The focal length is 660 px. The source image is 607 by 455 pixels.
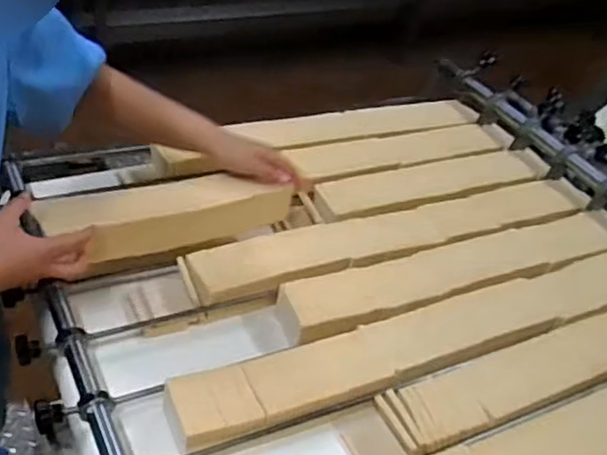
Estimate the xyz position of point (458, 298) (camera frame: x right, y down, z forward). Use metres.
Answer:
(0.198, 0.095, 0.882)

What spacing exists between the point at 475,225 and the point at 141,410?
0.57 meters

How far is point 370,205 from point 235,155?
0.24 m

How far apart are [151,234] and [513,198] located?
22.67 inches

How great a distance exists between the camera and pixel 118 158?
44.08 inches

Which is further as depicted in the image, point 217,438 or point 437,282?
point 437,282

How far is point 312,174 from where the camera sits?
1.08 meters

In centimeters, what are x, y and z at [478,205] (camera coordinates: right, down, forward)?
(26.5, -3.0, 106.3)

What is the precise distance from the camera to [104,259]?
799 millimetres

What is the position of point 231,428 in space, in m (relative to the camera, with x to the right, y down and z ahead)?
(-0.074, 0.206, 0.661)

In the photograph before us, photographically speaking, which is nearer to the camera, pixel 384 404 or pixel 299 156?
pixel 384 404

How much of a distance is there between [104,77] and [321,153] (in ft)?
1.24

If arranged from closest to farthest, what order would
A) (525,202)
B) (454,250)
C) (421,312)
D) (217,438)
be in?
1. (217,438)
2. (421,312)
3. (454,250)
4. (525,202)

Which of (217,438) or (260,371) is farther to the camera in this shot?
(260,371)

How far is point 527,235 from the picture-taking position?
3.312ft

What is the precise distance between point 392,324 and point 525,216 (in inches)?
13.16

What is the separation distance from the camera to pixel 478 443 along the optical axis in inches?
28.28

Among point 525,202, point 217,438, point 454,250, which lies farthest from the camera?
point 525,202

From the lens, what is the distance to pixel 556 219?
3.444 feet

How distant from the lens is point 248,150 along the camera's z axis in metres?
0.91

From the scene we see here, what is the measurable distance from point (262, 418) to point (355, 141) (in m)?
0.58

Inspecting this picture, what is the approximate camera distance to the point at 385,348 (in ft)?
2.62

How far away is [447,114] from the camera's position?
128.6cm
